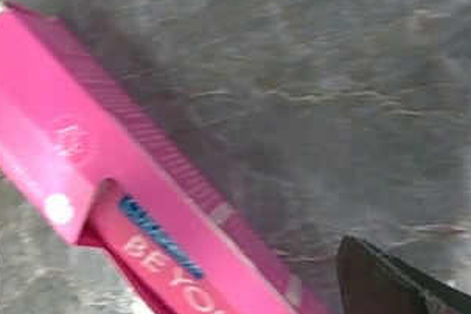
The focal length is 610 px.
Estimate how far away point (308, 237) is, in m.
0.189
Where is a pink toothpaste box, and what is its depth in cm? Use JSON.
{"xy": [24, 89], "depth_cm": 17.2}
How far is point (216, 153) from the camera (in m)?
0.193
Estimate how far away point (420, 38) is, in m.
0.172
